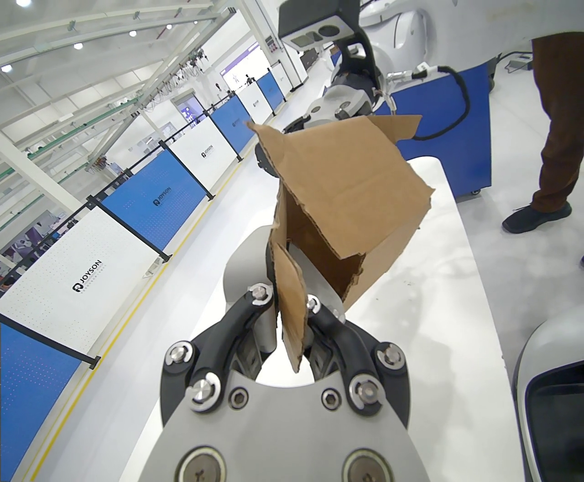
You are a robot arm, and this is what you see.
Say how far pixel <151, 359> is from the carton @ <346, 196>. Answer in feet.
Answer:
6.9 feet
